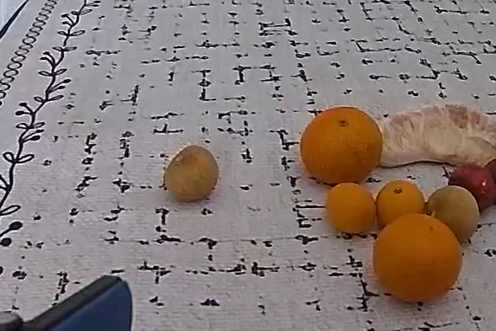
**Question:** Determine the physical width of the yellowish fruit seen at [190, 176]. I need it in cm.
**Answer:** 2.5 cm, roughly.

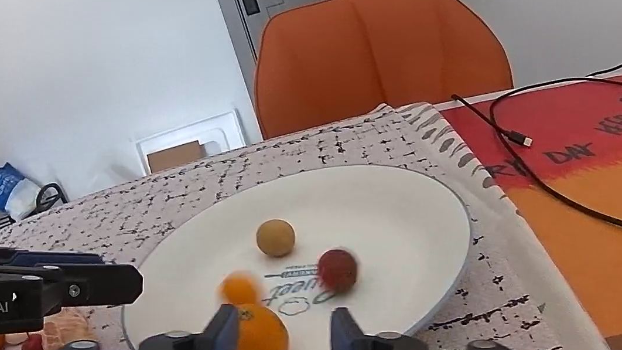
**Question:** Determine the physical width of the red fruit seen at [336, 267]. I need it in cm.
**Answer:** 2.5 cm, roughly.

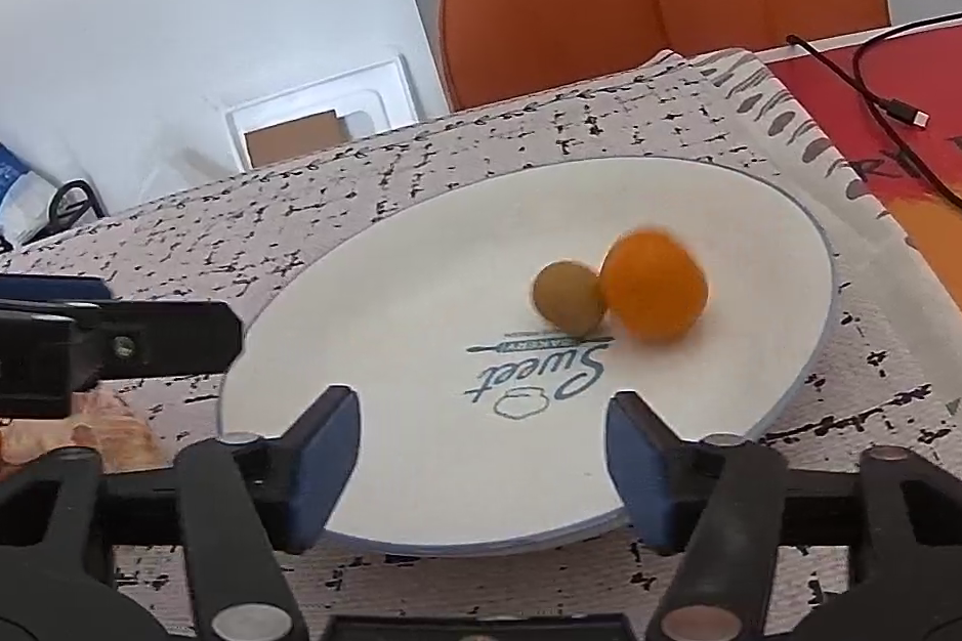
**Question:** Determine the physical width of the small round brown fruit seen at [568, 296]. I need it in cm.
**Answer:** 2.8 cm, roughly.

